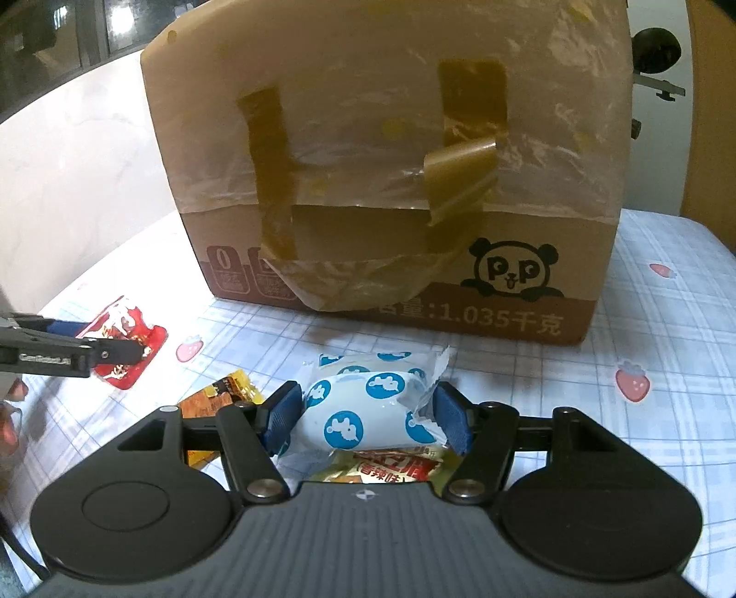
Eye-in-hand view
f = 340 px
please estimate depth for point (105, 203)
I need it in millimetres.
840 mm
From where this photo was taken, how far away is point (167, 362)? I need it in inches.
8.9 in
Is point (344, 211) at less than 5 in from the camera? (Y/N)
N
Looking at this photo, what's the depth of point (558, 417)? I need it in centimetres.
8.0 cm
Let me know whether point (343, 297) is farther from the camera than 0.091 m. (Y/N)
Y
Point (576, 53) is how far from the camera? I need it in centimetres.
9.1 cm
